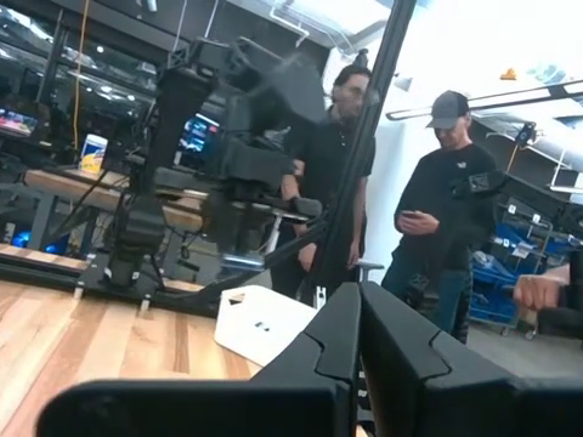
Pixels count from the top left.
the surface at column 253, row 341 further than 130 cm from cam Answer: no
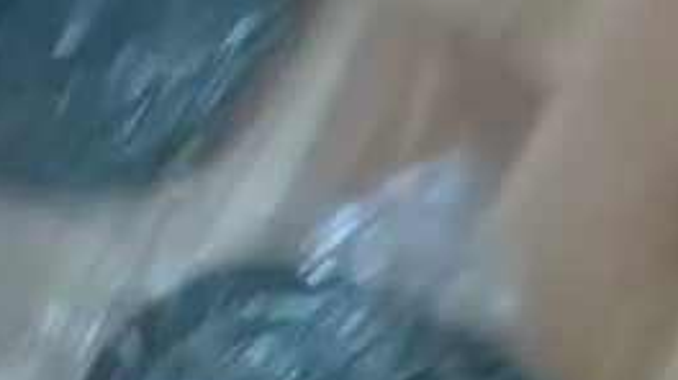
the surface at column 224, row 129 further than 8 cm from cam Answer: yes
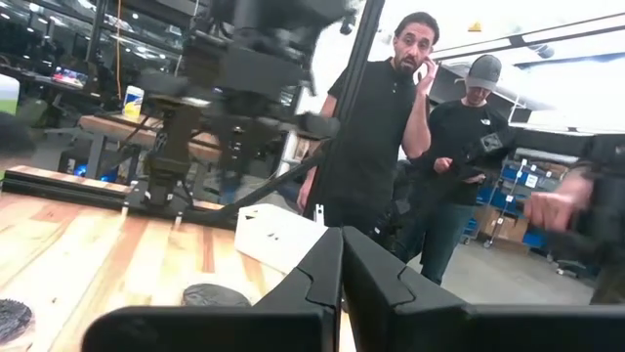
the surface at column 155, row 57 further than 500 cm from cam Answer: no
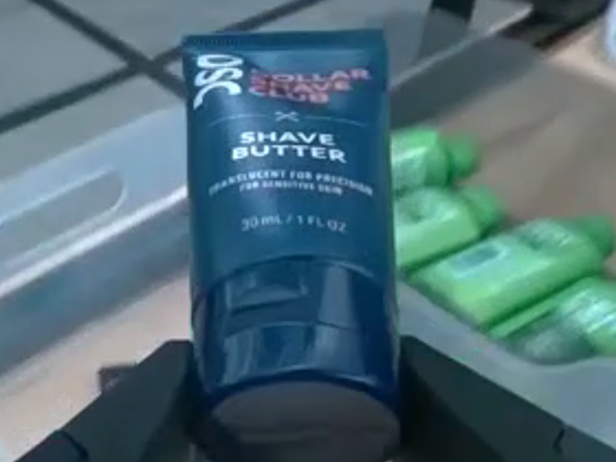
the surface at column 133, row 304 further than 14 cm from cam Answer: yes
